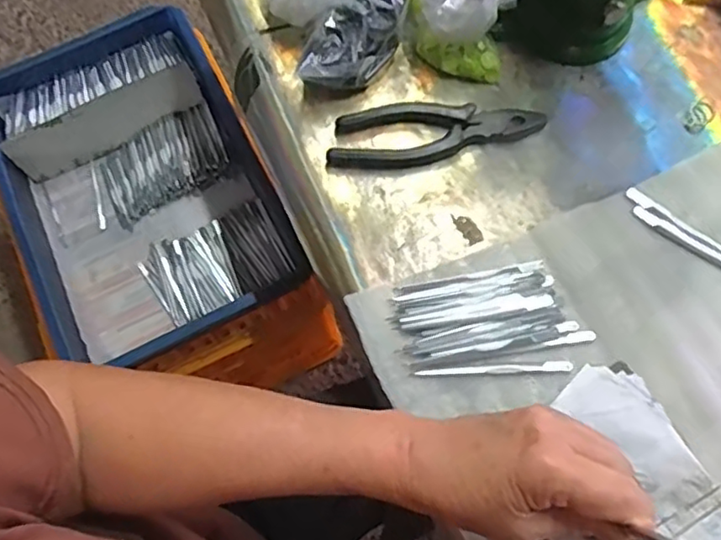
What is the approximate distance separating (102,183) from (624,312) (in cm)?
64.6

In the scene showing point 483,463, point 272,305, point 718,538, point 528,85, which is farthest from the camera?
point 272,305

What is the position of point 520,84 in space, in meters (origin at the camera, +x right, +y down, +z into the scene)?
(0.128, -0.150, 0.518)

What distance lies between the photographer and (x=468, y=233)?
0.48 metres

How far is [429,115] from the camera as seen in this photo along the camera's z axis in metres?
0.50

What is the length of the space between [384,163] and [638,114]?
0.665 ft

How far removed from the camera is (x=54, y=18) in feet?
3.99

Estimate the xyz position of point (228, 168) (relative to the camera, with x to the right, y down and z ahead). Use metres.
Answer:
(-0.167, -0.128, 0.784)

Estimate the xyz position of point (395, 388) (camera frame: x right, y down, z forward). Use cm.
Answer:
(2.4, 8.2, 43.2)

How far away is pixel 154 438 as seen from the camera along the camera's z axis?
0.987 feet

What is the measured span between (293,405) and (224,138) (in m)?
0.53

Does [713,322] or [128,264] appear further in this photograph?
[128,264]

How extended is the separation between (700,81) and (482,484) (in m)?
0.40

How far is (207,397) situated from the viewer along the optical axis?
320 mm

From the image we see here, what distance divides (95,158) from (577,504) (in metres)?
0.73

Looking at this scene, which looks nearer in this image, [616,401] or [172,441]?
[172,441]

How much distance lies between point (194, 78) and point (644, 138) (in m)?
0.53

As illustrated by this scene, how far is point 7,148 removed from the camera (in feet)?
2.43

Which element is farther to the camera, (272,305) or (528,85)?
(272,305)

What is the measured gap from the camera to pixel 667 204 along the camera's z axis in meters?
0.47

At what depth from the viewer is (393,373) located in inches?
17.11

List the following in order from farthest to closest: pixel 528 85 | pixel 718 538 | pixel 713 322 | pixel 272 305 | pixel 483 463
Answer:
pixel 272 305, pixel 528 85, pixel 713 322, pixel 718 538, pixel 483 463

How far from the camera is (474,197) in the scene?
1.598 ft
